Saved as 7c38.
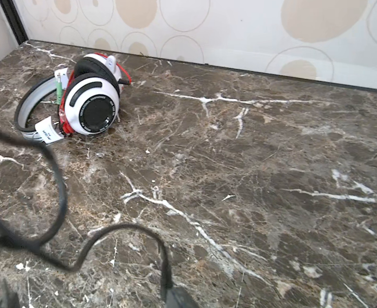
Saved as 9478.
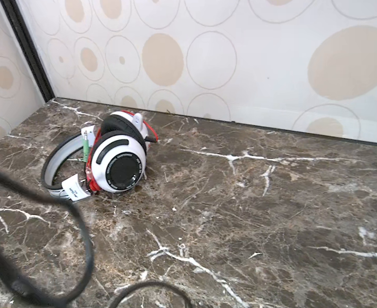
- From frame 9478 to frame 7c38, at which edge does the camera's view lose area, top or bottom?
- Top.
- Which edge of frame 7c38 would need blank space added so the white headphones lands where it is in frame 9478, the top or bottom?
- Top.
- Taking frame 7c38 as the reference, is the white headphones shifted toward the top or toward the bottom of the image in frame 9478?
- Toward the bottom.
